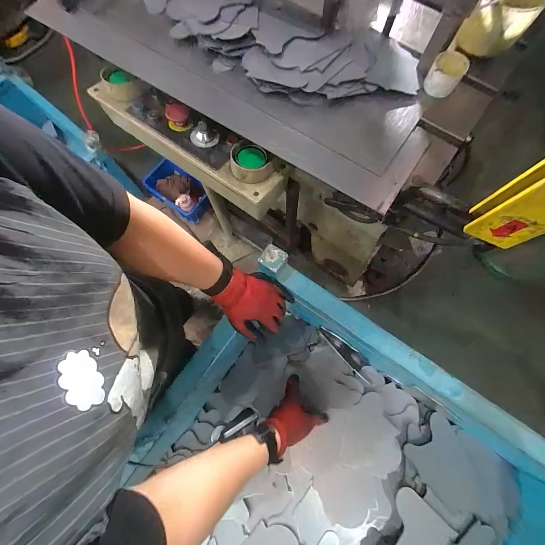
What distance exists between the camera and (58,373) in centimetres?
18.8

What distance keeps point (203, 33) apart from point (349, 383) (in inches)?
33.02

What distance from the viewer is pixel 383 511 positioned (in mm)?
508

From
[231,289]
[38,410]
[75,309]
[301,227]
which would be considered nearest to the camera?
[38,410]

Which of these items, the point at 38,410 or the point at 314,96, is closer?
the point at 38,410

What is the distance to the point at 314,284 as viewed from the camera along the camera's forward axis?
493mm

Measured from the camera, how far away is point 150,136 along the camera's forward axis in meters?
0.660

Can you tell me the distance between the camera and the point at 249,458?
372mm

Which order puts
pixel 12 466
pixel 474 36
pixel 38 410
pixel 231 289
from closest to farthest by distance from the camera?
pixel 12 466
pixel 38 410
pixel 231 289
pixel 474 36

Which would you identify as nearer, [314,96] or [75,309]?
[75,309]

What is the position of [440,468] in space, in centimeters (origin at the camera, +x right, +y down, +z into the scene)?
(33.6, 39.1, 52.4)

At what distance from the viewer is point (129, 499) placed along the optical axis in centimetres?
27.1

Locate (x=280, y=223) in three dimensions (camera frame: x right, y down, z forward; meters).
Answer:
(0.042, -0.249, 1.318)

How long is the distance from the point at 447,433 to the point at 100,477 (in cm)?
65.0

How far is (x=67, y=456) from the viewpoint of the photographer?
6.61 inches

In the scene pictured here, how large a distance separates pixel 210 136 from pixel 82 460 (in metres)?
0.658

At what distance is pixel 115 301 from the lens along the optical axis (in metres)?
0.243

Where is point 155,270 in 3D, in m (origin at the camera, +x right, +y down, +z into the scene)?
(-0.147, -0.002, 0.330)

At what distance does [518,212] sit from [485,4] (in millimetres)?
448

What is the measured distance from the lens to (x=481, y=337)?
1388mm

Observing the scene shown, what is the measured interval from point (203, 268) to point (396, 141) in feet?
1.582

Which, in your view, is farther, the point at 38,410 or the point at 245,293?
the point at 245,293

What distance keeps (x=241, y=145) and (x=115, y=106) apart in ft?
1.158
